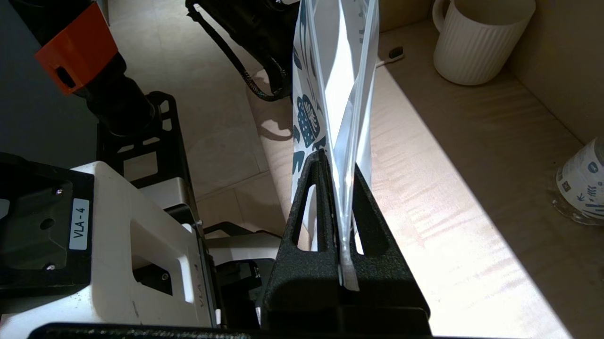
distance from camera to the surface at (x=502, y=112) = 38.9 cm
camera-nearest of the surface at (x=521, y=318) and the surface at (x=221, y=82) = the surface at (x=521, y=318)
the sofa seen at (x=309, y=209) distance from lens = sofa not visible
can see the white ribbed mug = Y
